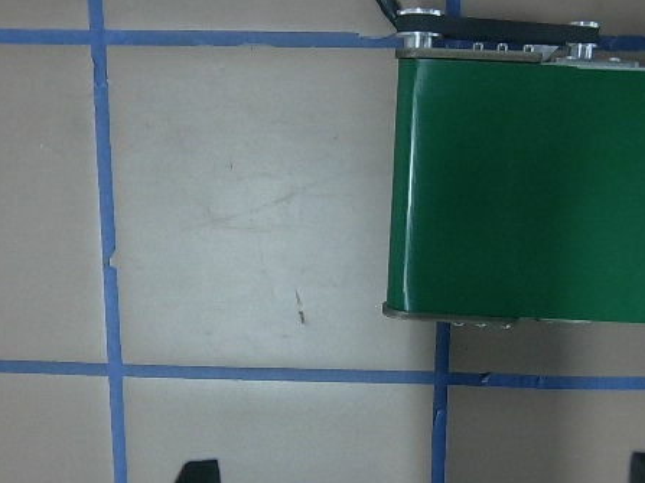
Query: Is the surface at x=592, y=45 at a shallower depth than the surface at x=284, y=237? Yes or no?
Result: Yes.
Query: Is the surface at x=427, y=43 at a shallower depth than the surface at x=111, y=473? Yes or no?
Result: Yes.
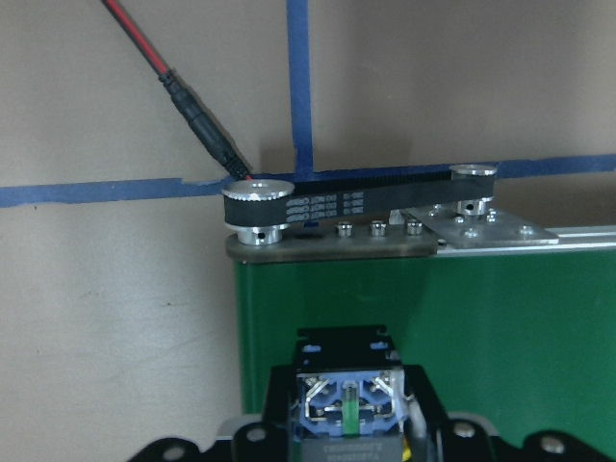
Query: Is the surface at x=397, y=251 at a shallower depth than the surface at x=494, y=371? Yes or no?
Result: Yes.
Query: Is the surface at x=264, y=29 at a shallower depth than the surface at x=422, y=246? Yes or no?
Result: No.
